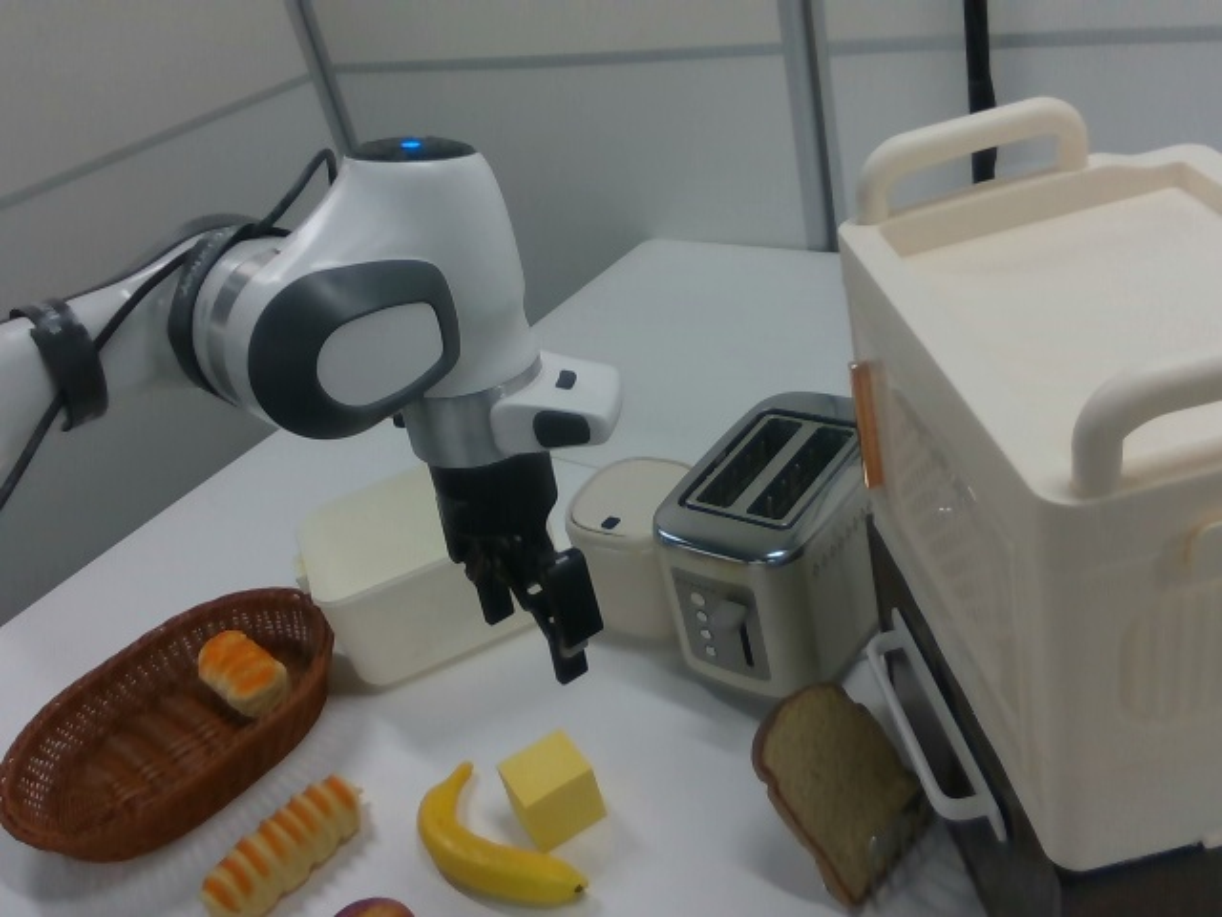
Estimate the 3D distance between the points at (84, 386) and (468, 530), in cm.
22.8
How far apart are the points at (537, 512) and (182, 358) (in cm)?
22.2
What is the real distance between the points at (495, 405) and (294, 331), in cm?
13.3
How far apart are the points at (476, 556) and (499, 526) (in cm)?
6.4
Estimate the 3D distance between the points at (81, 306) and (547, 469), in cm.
27.4
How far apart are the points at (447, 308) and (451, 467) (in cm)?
12.5
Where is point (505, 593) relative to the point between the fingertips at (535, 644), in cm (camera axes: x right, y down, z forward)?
-2.3, -3.2, 2.6
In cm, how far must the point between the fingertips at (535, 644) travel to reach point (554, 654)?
5.6
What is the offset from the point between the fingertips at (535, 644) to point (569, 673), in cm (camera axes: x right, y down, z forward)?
2.5, 1.1, -4.9
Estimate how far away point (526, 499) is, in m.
0.700
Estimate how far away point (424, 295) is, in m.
0.591
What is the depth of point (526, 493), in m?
0.699
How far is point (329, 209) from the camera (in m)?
0.597
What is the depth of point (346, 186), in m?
0.600
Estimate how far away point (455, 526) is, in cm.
71.3
